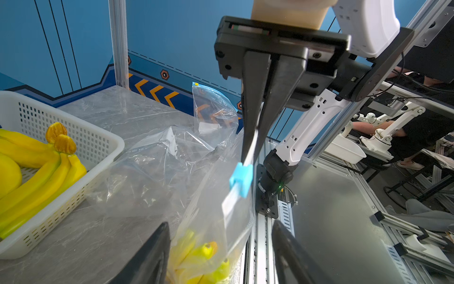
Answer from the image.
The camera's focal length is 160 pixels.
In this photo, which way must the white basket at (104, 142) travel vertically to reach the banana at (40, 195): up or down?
Down
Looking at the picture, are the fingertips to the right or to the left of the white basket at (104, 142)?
Right
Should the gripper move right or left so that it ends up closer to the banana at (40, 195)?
Left
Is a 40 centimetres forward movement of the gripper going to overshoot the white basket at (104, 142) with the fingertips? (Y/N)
Y
